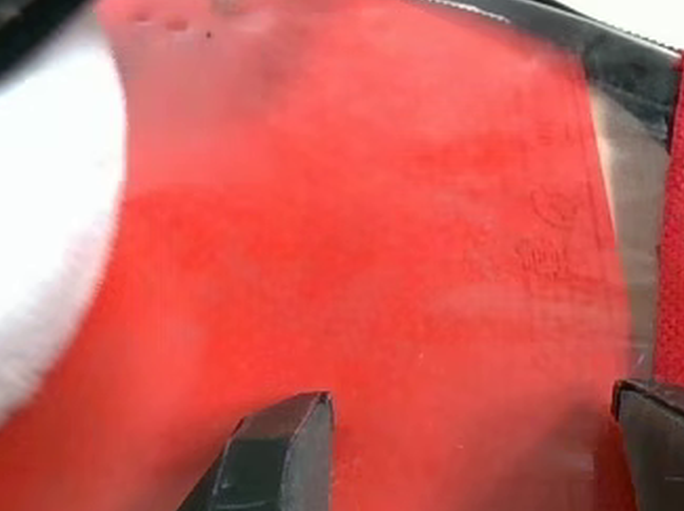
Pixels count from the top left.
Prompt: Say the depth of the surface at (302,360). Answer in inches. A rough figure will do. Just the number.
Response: 5

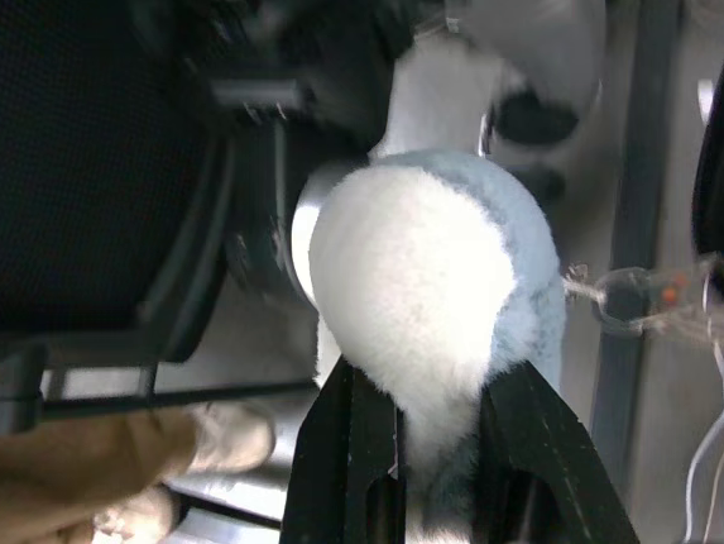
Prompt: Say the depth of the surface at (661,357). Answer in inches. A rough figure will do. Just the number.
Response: 29

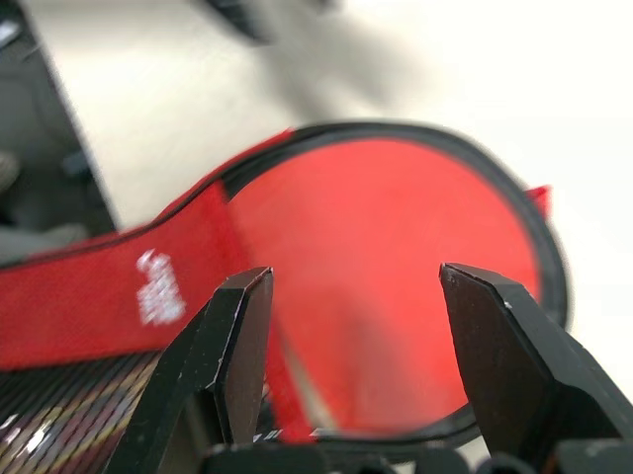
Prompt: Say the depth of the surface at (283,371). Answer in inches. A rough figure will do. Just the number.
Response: 6

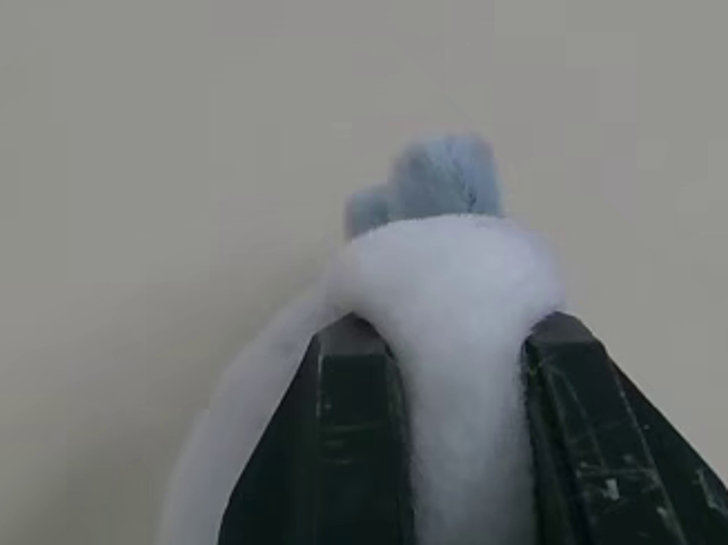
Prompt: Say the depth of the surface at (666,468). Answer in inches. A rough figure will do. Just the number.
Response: 3

